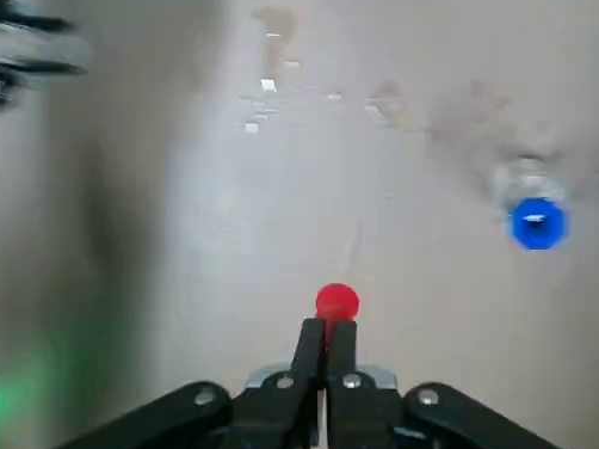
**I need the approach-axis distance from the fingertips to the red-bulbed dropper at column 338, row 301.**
0.6 in

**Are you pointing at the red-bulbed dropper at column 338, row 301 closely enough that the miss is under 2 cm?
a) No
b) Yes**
b

